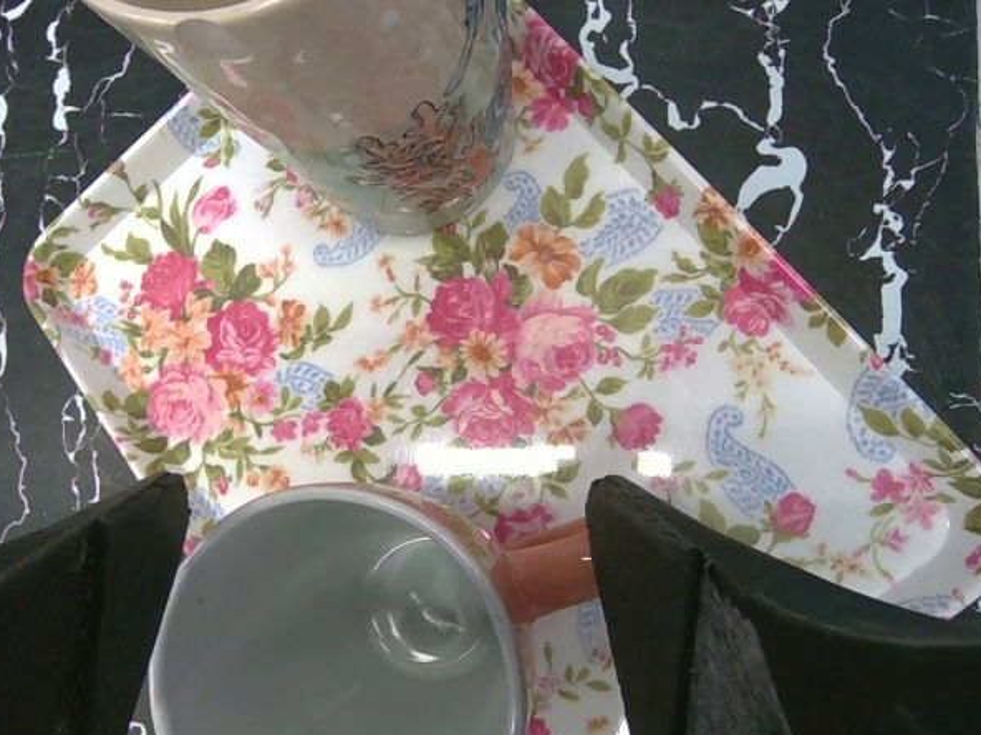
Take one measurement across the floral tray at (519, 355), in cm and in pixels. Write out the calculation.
Physical size ~ 29.0 cm
Edge pixels: (39, 242), (846, 327)
Size in the image = sqrt((846 - 39)**2 + (327 - 242)**2) = 811 px
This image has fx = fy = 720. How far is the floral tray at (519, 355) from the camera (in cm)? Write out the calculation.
Distance = focal length * physical size / size in the image = 720 * 29.0 / 811 = 25.7 cm
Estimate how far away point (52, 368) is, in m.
0.29
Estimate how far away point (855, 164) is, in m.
0.23
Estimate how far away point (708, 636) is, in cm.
8.9
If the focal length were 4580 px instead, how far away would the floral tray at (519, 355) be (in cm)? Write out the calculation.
Distance = focal length * physical size / size in the image = 4580 * 29.0 / 811 = 163.8 cm
